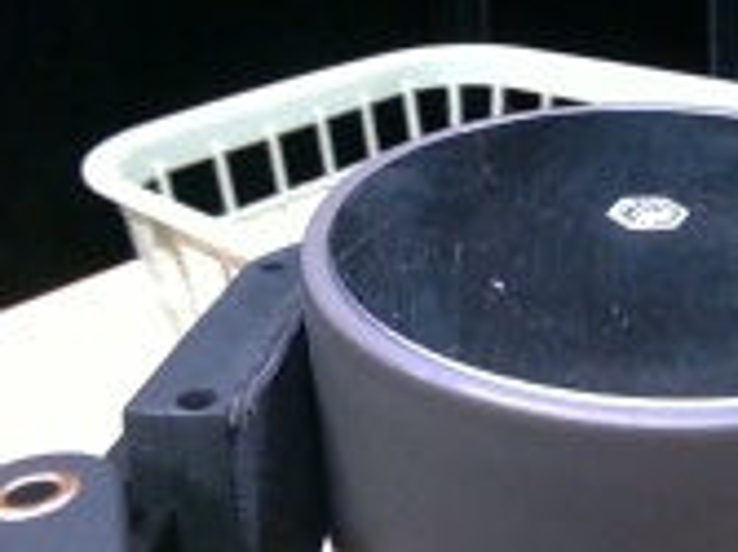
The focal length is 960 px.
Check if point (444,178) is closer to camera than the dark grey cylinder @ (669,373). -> No
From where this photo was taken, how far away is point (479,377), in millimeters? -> The depth is 67 mm.
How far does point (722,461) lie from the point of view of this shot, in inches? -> Somewhere near 2.4 in.
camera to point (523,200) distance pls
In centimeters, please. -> Roughly 9.0 cm from the viewpoint.
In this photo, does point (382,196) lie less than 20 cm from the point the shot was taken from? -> Yes
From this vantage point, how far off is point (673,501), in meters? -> Point (673,501) sits about 0.062 m away.
